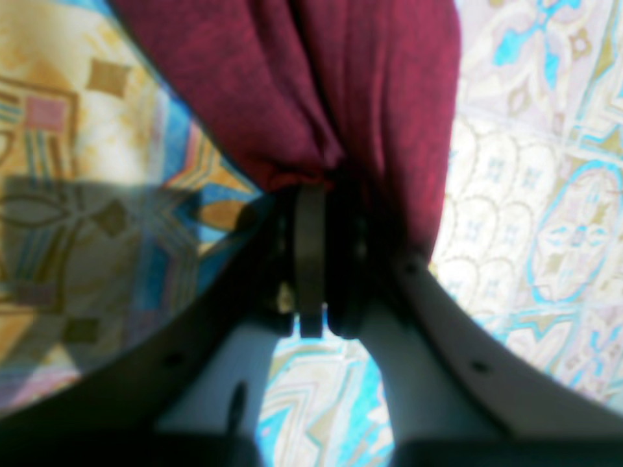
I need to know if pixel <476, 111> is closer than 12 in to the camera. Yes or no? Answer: yes
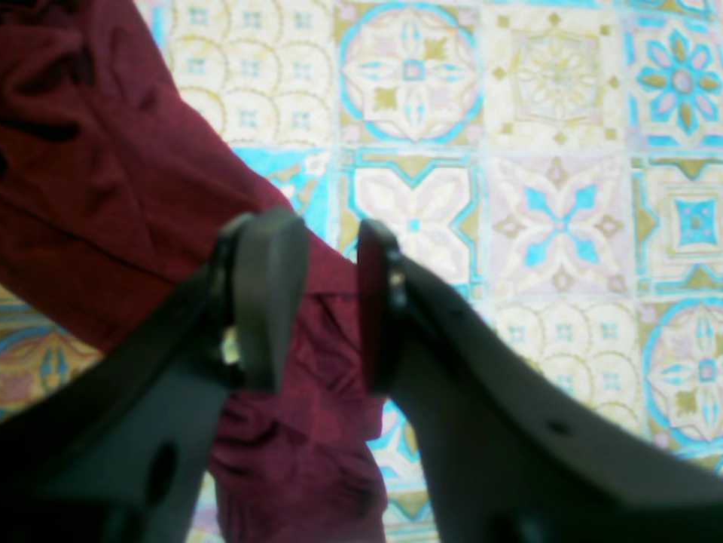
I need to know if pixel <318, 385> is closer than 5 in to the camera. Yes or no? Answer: no
